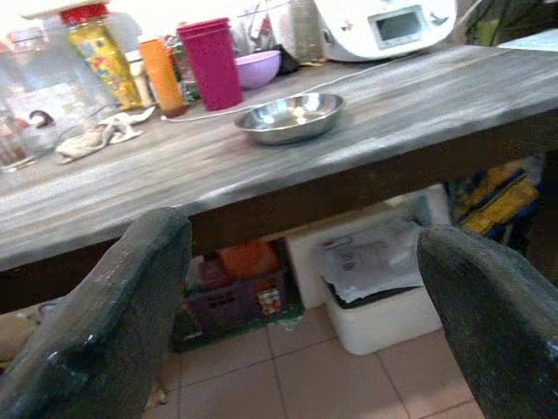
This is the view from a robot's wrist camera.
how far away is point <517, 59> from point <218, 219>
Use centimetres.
55.3 centimetres
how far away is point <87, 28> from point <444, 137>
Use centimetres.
81.0 centimetres
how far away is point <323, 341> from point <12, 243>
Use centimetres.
84.5 centimetres
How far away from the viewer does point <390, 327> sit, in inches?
36.7 inches
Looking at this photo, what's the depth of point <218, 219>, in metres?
0.410 metres
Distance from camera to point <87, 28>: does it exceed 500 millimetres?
yes
